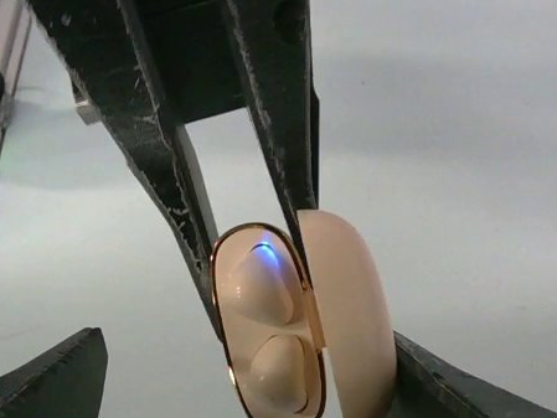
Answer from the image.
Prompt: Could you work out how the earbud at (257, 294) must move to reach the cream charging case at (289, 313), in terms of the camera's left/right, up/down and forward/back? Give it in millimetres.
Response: 7 millimetres to the right, 4 millimetres down and 0 millimetres forward.

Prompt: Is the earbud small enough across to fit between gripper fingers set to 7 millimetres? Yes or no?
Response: No.

